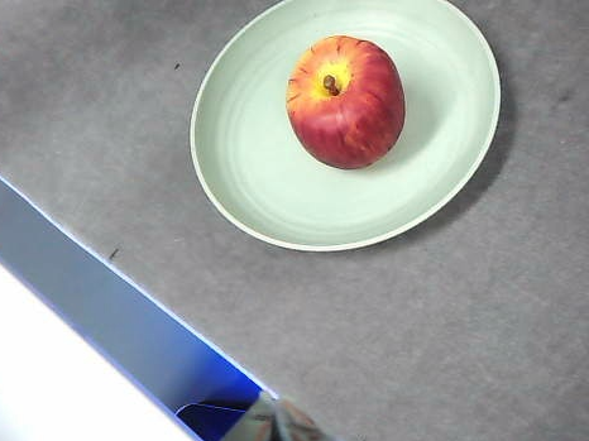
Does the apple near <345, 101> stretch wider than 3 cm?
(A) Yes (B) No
(A)
